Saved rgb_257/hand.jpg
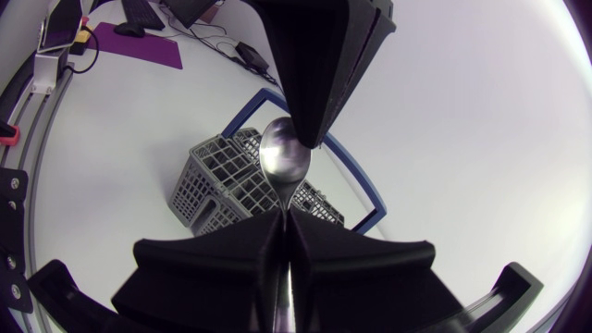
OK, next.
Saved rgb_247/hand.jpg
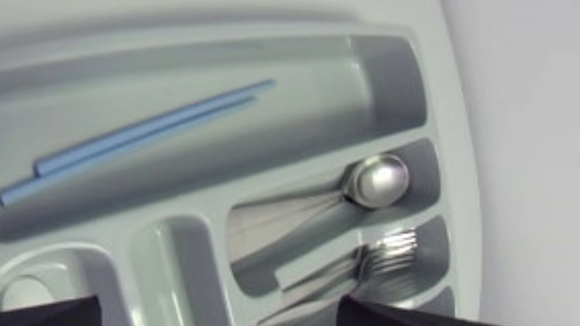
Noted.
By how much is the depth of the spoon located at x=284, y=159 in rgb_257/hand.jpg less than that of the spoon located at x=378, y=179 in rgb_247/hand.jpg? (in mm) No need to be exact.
263 mm.
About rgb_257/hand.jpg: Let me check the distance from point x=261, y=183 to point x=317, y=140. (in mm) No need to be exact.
167 mm.
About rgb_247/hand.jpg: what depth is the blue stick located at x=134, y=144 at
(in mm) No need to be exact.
236 mm.
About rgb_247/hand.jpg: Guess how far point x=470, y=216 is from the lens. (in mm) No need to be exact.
566 mm.
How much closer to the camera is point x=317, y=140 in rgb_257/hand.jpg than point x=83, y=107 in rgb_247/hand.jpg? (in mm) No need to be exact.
121 mm.
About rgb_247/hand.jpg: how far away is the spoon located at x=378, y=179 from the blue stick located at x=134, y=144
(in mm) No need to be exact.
201 mm.
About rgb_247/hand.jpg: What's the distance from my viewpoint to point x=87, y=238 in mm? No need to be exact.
180 mm.
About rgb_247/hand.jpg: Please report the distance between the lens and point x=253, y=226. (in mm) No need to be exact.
288 mm.
